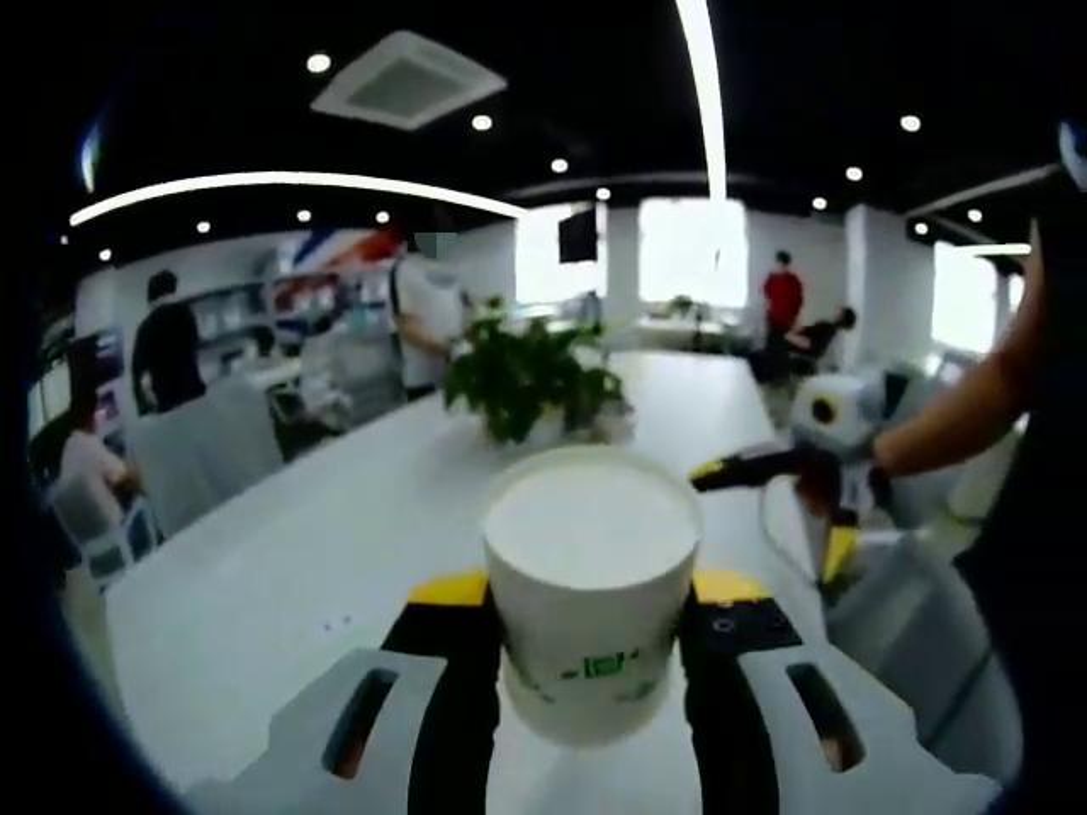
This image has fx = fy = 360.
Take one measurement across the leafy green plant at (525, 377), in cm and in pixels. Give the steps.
True span ~ 34.0 cm
Opposite edges: (459, 358), (611, 402)
Span in pixels = sqrt((611 - 459)**2 + (402 - 358)**2) = 158 px
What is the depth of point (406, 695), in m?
0.050
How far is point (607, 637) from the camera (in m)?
0.069
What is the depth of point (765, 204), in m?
4.017
